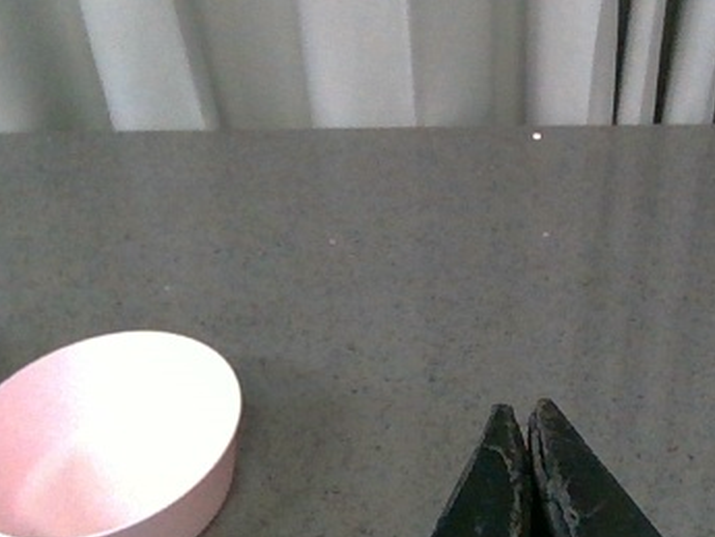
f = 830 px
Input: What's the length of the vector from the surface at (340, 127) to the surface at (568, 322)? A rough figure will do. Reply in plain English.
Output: 33 cm
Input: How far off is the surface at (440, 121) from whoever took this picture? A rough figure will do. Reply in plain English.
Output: Roughly 70 cm.
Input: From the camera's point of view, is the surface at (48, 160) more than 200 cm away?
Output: No
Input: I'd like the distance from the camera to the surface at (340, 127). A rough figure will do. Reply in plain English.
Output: 73 cm, roughly.
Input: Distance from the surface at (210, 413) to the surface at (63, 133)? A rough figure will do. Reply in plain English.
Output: Just about 43 cm.
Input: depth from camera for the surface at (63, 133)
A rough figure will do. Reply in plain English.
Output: I'd estimate 75 cm.
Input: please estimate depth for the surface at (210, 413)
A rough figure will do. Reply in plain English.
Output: Roughly 41 cm.
